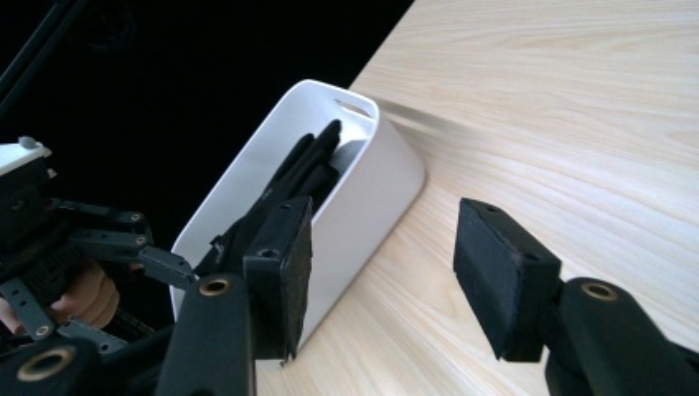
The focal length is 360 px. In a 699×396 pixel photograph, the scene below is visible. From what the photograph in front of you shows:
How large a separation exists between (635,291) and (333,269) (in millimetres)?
213

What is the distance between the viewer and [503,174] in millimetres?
302

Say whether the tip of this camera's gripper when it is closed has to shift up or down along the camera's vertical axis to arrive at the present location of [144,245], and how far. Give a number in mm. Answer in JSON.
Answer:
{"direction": "down", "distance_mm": 23}

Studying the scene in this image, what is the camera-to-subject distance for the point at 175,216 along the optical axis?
39.71 inches

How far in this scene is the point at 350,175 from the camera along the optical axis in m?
0.28

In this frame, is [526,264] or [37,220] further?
[37,220]

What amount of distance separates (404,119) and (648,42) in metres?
0.22

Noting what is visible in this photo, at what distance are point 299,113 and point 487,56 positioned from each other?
0.22 metres

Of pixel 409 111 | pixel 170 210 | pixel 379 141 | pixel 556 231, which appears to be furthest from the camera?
pixel 170 210

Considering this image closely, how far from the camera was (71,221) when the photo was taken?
0.765ft

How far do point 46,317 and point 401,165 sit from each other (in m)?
0.26

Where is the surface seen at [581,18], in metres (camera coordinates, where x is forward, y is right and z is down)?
(0.327, 0.213, -0.164)

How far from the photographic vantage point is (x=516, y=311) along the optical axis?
7.2cm

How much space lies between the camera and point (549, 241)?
0.25m

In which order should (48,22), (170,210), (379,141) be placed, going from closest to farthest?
(379,141) → (48,22) → (170,210)

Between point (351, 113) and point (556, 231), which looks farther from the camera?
point (351, 113)

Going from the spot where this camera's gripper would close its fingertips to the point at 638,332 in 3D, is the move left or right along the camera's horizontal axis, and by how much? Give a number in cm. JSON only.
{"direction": "right", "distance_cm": 3.7}

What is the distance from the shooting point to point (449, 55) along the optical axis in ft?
1.40

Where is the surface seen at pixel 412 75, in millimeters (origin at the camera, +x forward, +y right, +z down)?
(455, 81, -156)

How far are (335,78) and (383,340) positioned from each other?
94.9cm

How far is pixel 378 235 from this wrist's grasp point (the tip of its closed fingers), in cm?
22.6

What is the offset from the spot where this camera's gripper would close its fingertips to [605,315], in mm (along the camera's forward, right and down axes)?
(-53, 34, 13)

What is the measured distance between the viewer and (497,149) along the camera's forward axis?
1.041 ft

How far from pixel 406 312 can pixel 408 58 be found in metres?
0.34

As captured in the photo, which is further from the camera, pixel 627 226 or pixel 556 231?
pixel 556 231

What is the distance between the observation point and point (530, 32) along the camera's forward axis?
0.36 m

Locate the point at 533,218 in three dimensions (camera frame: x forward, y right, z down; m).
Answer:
(0.267, 0.138, 0.015)
